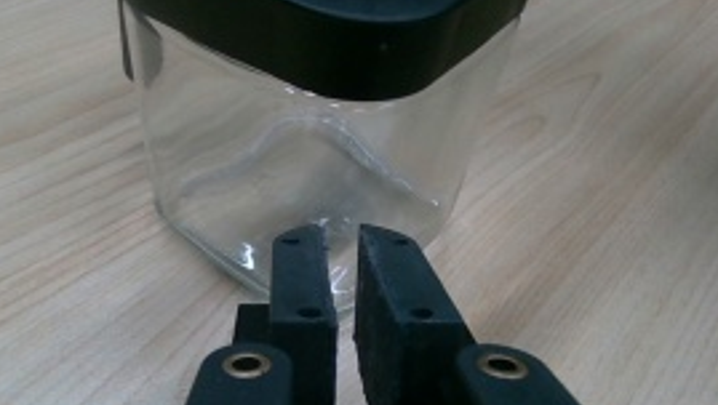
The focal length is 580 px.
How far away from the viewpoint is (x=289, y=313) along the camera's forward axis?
83 mm

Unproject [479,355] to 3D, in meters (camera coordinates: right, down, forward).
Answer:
(0.015, 0.020, 0.077)

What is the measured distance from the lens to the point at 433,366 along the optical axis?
8.2 cm

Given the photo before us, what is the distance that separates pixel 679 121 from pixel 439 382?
14.39 inches

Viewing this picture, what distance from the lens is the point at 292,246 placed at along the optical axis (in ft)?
0.378

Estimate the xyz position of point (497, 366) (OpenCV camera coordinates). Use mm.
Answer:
(18, 22, 77)

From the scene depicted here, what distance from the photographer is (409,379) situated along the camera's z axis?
8.2cm

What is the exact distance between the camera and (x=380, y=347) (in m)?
0.091

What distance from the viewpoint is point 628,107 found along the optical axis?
0.390m

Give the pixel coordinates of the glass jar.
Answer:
(305, 123)

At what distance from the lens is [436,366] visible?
0.082 meters

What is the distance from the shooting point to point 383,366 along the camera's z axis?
8.8 centimetres
